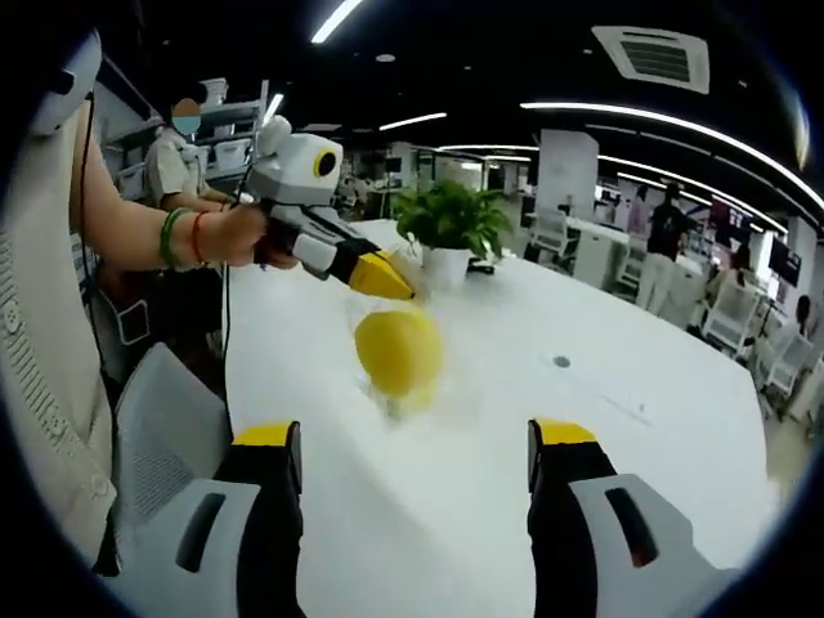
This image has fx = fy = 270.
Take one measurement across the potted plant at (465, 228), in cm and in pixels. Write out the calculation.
Physical size ≈ 26.6 cm
Opposite edges: (420, 243), (505, 215)
Size in pixels = √((505 − 420)² + (243 − 215)²) = 89 px
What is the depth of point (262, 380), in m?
0.44
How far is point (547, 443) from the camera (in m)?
0.08
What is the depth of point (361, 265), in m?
0.20
